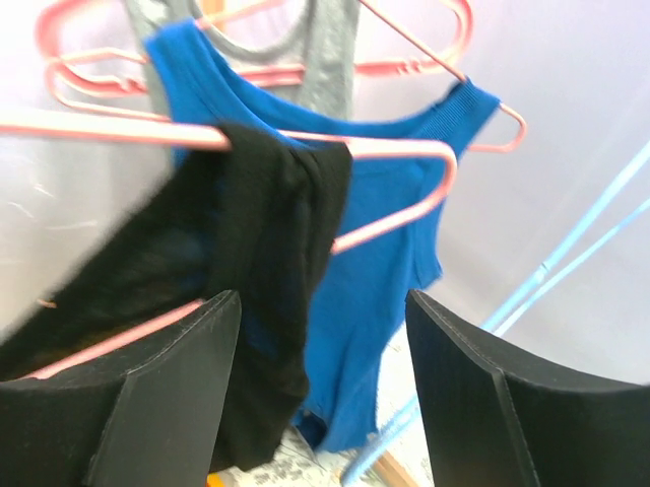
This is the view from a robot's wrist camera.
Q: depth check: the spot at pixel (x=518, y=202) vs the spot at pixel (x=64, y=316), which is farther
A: The spot at pixel (x=518, y=202).
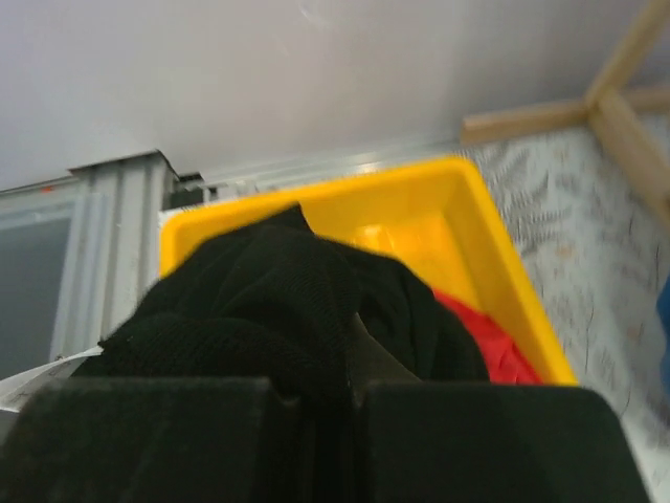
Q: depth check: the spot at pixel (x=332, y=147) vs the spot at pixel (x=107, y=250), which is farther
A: The spot at pixel (x=332, y=147).
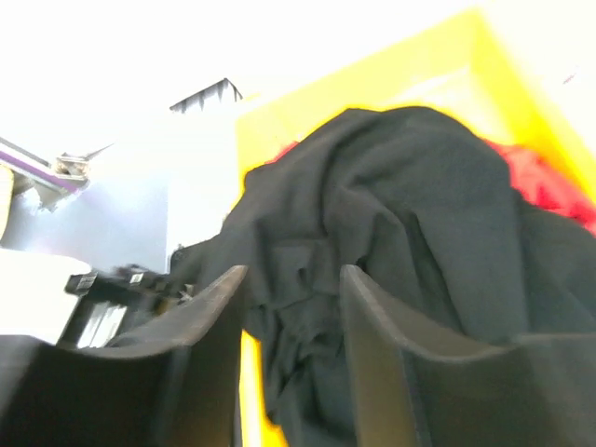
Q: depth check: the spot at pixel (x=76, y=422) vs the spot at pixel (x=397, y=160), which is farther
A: The spot at pixel (x=397, y=160).
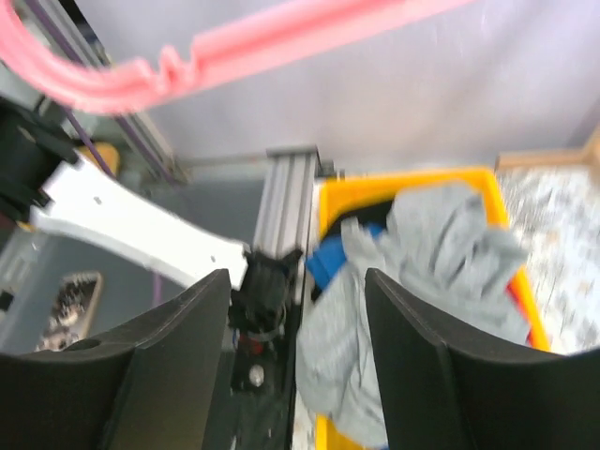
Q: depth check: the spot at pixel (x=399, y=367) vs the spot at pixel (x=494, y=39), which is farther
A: The spot at pixel (x=494, y=39).
